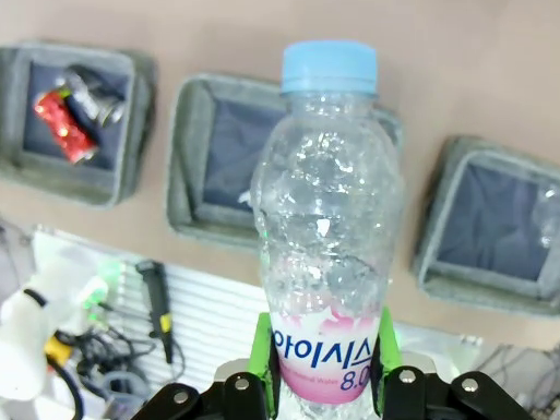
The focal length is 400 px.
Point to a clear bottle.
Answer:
(326, 258)

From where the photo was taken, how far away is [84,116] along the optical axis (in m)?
0.572

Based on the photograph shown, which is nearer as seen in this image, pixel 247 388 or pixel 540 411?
pixel 247 388

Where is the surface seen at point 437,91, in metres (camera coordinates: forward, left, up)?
(0.518, -0.219, 0.170)

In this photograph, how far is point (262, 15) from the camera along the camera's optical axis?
20.19 inches

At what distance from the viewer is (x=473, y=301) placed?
1.740ft

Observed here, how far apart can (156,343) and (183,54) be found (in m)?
0.649

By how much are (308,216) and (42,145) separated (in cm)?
66.2

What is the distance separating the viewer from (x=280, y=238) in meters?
0.110

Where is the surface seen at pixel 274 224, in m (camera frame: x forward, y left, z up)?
(0.110, 0.002, -0.004)

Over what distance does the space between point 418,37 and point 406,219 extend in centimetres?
26.8

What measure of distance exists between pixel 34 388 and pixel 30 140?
0.419 metres

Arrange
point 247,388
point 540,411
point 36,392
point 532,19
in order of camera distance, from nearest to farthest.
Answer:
point 247,388, point 532,19, point 36,392, point 540,411

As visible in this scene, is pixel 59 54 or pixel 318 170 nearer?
pixel 318 170

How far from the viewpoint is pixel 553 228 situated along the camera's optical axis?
526mm

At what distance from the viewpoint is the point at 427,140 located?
0.541 metres

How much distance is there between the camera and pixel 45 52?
1.773 feet

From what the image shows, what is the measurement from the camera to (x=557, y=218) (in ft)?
1.681
